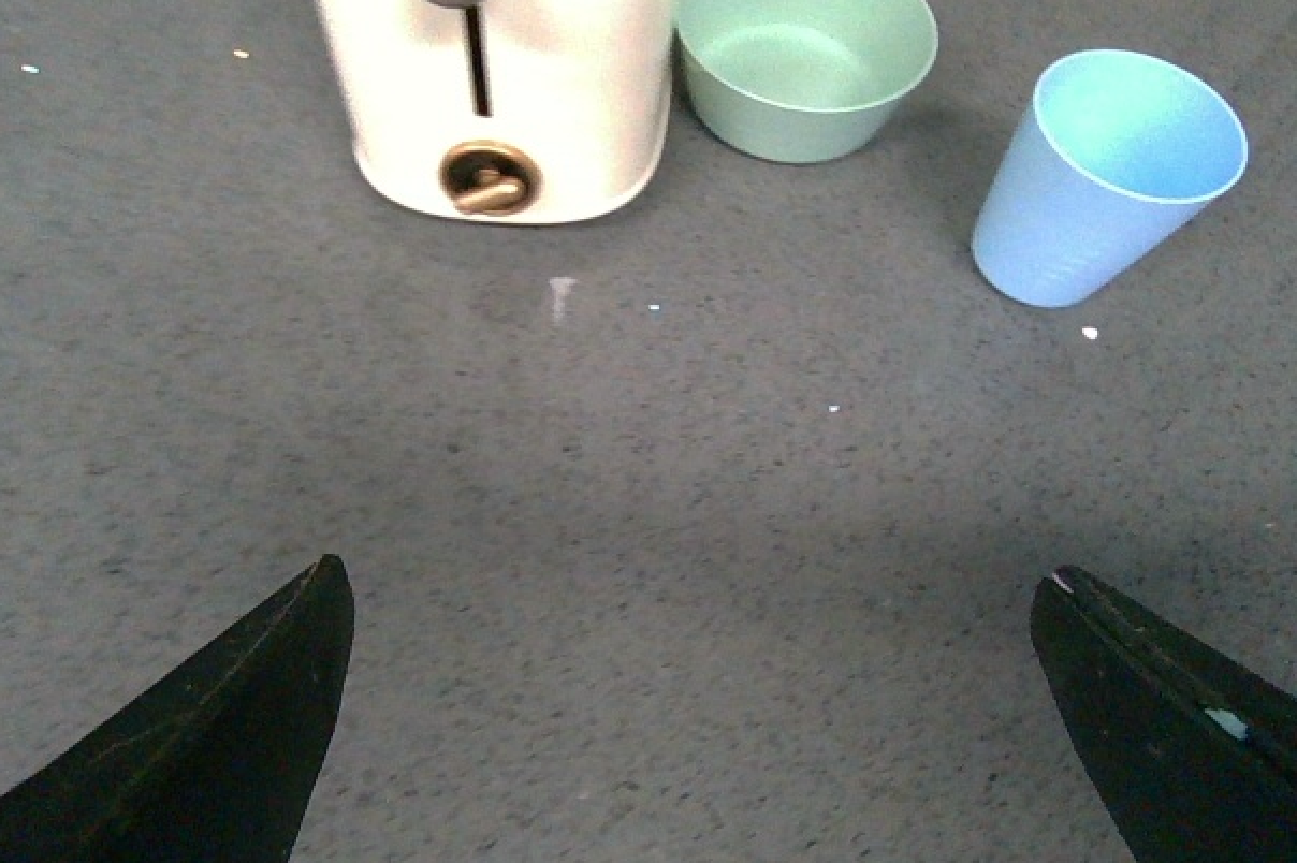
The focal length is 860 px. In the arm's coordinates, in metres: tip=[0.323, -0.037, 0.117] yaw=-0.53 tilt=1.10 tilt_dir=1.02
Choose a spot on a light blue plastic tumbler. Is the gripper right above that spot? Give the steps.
Light blue plastic tumbler: at (1128, 142)
Going straight down, the gripper lands at: (587, 820)
Offset right in the picture ≈ 0.210 m
Offset up in the picture ≈ 0.247 m
Picture right, in the arm's axes = (cos(yaw), sin(yaw)) = (cos(-0.53), sin(-0.53)) = (0.863, -0.506)
Picture up, in the arm's axes = (-sin(yaw), cos(yaw)) = (0.506, 0.863)
Move = offset right * picture right + offset up * picture up = 0.210 * (0.863, -0.506) + 0.247 * (0.506, 0.863) = (0.306, 0.107) m
Goal = tip + move = (0.323, -0.037) + (0.306, 0.107) = (0.629, 0.070) m
Distance to move = sqrt(0.306^2 + 0.107^2) = 0.324 m
Lined up (within 0.02 m)? 0.324 >= 0.02, so no
